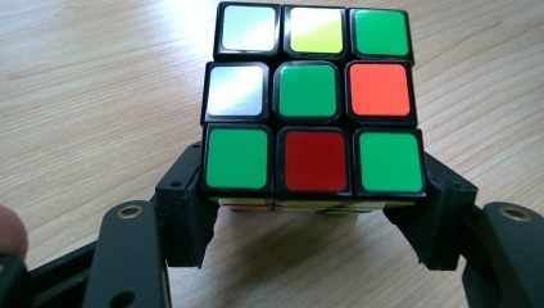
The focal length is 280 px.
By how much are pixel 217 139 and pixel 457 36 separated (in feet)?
0.64

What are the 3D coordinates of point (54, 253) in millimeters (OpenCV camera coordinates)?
(-85, 39, 108)

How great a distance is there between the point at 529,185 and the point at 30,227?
21.8cm

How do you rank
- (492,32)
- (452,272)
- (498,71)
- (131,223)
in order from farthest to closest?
(492,32) > (498,71) > (452,272) > (131,223)

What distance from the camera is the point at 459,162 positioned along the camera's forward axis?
0.431ft

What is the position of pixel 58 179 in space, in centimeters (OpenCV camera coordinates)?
(-9.7, 1.2, 12.6)

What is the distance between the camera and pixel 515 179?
0.13 metres

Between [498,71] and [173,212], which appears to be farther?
[498,71]

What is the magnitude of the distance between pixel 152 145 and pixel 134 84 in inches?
1.85

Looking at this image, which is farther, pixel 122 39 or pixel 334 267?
pixel 122 39

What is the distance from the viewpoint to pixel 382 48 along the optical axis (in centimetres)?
6.8

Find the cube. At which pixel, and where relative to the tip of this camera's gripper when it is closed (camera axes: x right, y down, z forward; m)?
(313, 107), offset (-0.001, -0.017, -0.049)

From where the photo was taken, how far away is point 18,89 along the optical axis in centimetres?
15.6

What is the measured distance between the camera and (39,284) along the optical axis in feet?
0.20

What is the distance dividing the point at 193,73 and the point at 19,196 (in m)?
0.10

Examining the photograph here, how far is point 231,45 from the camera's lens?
2.71 inches

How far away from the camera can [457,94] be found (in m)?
0.15

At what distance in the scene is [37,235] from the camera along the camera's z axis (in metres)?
0.11
